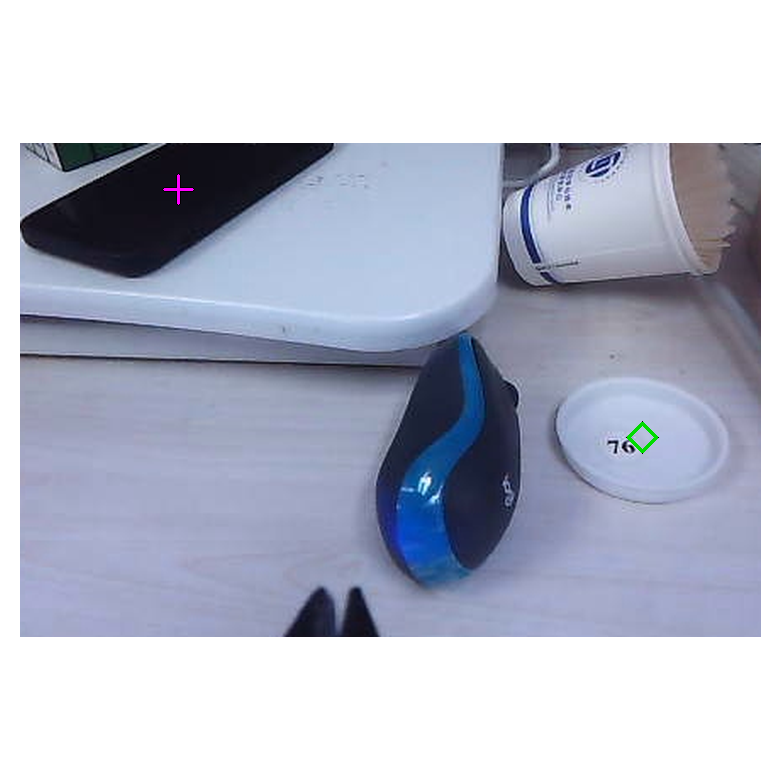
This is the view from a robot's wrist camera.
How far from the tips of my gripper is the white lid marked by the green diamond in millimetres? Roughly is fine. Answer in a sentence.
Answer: It measures 256 mm.
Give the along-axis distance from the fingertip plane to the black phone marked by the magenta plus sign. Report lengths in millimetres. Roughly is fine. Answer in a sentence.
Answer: That'd be 298 mm.
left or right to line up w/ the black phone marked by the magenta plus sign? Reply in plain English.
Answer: The black phone marked by the magenta plus sign? left.
